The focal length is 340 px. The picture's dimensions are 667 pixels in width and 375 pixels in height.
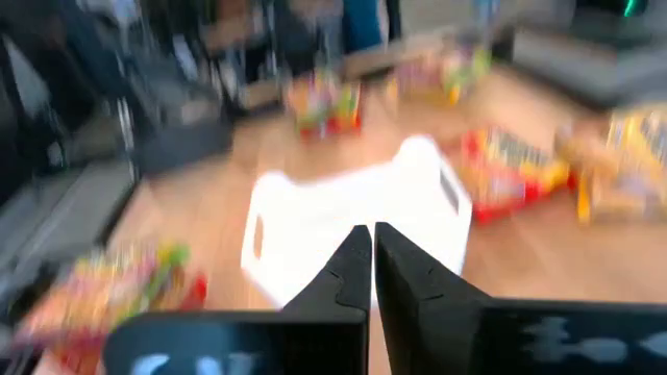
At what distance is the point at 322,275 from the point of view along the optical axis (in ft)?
0.23

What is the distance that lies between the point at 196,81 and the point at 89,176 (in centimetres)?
29.7

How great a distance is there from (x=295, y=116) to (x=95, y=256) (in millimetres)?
358

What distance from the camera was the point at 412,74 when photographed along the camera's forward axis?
0.60 m

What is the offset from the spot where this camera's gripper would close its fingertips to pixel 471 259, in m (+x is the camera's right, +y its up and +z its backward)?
(0.121, -0.050, -0.211)

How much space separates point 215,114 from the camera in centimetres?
59.4

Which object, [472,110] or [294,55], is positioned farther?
[294,55]

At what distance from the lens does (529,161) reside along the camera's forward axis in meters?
0.37

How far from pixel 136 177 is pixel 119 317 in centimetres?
42.2

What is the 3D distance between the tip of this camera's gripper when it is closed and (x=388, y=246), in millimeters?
22

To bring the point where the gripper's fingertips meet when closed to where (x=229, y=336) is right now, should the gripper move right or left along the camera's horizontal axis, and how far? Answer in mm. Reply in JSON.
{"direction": "left", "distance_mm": 21}

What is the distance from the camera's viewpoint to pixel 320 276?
0.07 m

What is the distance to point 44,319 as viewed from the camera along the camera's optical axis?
30.6cm

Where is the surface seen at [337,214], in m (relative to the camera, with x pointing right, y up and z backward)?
(0.005, -0.033, -0.417)

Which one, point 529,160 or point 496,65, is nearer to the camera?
point 529,160

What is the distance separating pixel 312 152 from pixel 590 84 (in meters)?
0.44

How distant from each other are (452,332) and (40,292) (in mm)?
500

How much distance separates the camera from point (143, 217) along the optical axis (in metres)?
0.53

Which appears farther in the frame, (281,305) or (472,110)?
(472,110)

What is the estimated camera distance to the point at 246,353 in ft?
0.12

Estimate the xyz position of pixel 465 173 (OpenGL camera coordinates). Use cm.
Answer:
(15.0, 1.6, -38.2)

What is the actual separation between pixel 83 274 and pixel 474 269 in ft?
1.27

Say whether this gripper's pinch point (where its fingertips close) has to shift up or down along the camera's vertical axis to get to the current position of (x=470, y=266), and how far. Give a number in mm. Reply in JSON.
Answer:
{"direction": "down", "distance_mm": 55}

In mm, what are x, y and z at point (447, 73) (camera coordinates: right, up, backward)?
(188, 187, -552)

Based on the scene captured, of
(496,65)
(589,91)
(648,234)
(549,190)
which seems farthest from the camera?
(496,65)

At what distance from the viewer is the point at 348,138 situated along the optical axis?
55.8 cm

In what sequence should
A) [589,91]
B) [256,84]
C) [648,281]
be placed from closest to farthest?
1. [648,281]
2. [589,91]
3. [256,84]
